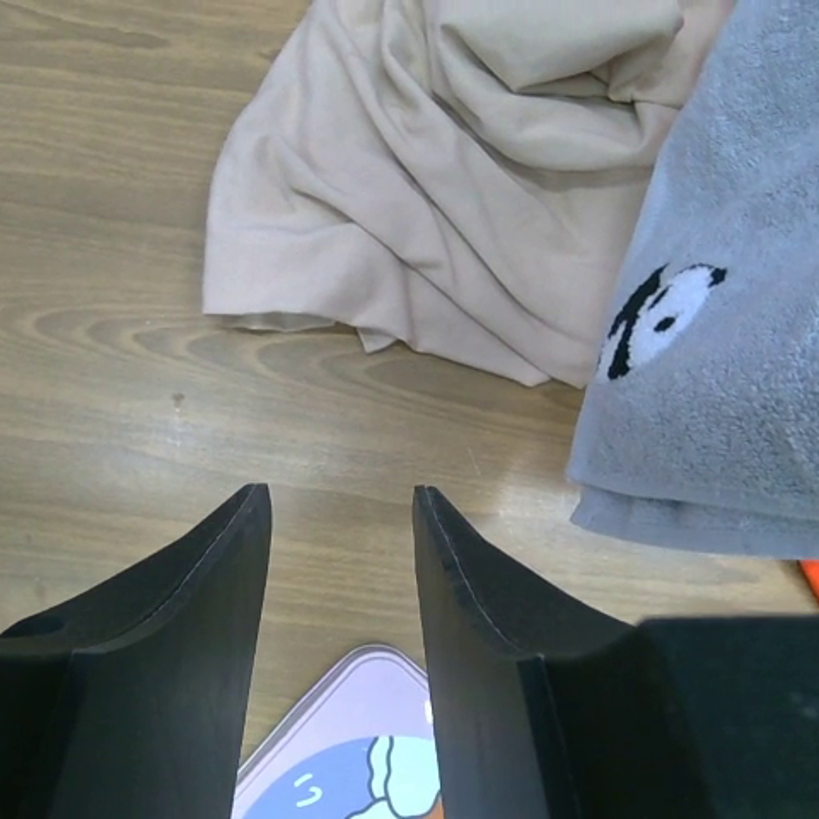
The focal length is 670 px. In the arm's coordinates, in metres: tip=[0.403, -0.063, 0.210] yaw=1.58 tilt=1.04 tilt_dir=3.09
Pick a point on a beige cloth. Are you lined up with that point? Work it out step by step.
Beige cloth: at (429, 183)
Spot straight below the gripper: (315, 514)
Gap right in the picture ~ 0.055 m
Gap up in the picture ~ 0.164 m
Picture right, in the arm's axes = (cos(yaw), sin(yaw)) = (cos(1.58), sin(1.58)) = (-0.009, 1.000)
Picture up, in the arm's axes = (-sin(yaw), cos(yaw)) = (-1.000, -0.009)
Move = gap right * picture right + gap up * picture up = 0.055 * (-0.009, 1.000) + 0.164 * (-1.000, -0.009) = (-0.164, 0.054) m
Target = tip + move = (0.403, -0.063) + (-0.164, 0.054) = (0.239, -0.009) m
Length of the move = sqrt((-0.164)**2 + 0.054**2) = 0.173 m
Lined up (within 0.02 m)? 0.173 >= 0.02, so no
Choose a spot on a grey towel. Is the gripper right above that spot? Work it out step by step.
Grey towel: at (744, 425)
Spot straight below the gripper: (315, 514)
Gap right in the picture ~ 0.089 m
Gap up in the picture ~ 0.016 m
Picture right, in the arm's axes = (cos(yaw), sin(yaw)) = (cos(1.58), sin(1.58)) = (-0.009, 1.000)
Picture up, in the arm's axes = (-sin(yaw), cos(yaw)) = (-1.000, -0.009)
Move = gap right * picture right + gap up * picture up = 0.089 * (-0.009, 1.000) + 0.016 * (-1.000, -0.009) = (-0.017, 0.089) m
Target = tip + move = (0.403, -0.063) + (-0.017, 0.089) = (0.386, 0.026) m
Length of the move = sqrt((-0.017)**2 + 0.089**2) = 0.091 m
Lined up (within 0.02 m)? 0.091 >= 0.02, so no
